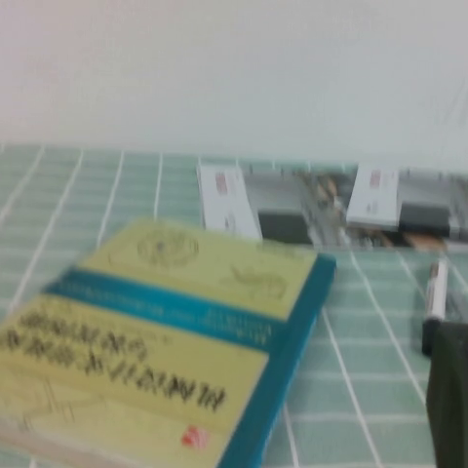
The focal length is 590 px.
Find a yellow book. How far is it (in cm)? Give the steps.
Position in the image: (154, 358)
Opposite edges: (4, 321), (290, 377)
Size in pixels = sqrt((290 - 4)^2 + (377 - 321)^2) = 291 px
Physical size: about 19.0 cm
Depth = focal length * physical size / size in pixels = 590 * 19.0 / 291 = 38.5 cm
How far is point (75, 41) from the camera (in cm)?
67.4
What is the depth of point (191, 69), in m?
0.700
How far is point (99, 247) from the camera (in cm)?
48.8
